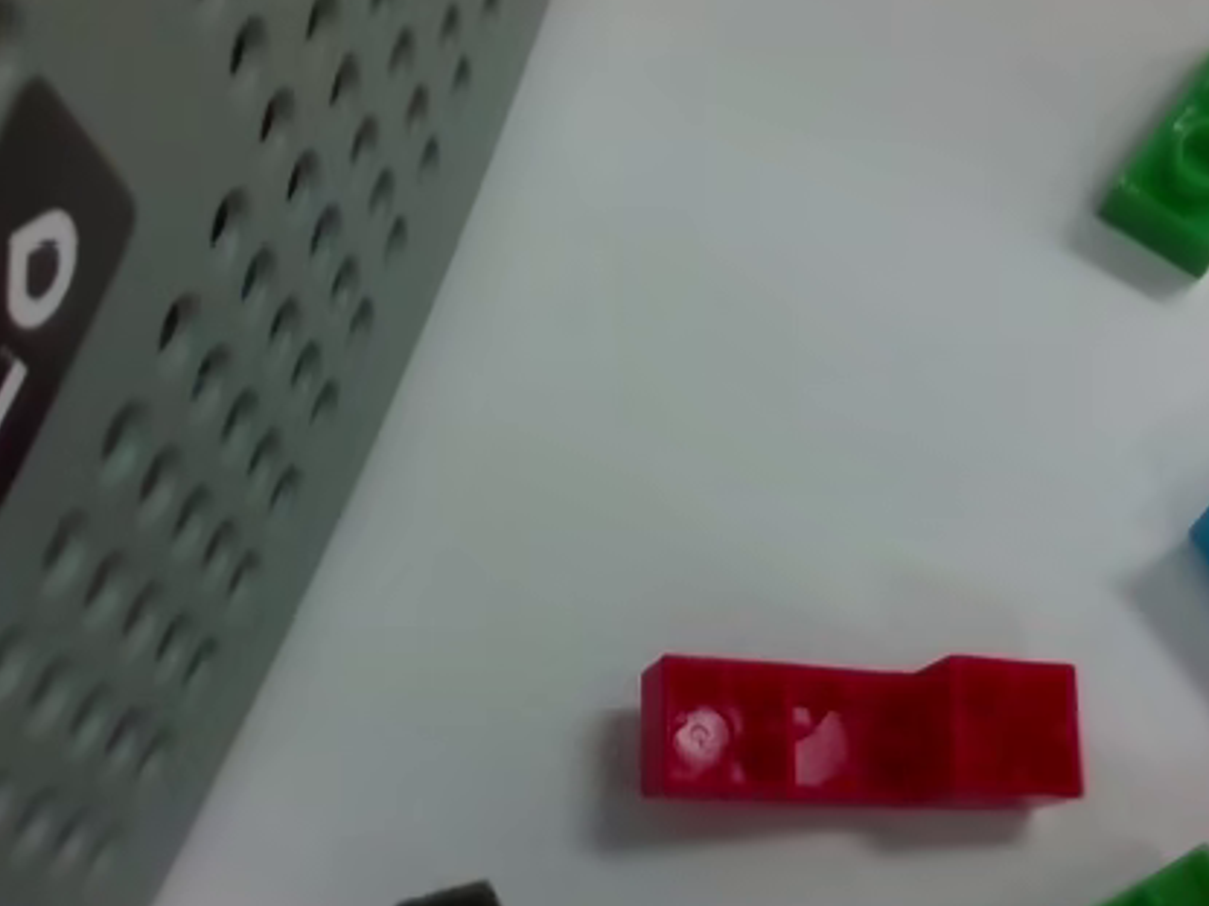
1. For the long red block at pixel (962,732), the stationary target, which direction must the green block at pixel (1195,179) be moved horizontally in the image?
left
2. Considering the gripper fingers open to 29 mm, is the long red block at pixel (962,732) narrow enough to fit between them? Yes or no?
yes
3. Measured from the long red block at pixel (962,732), is the green block at pixel (1195,179) up or down in the camera frame?
up
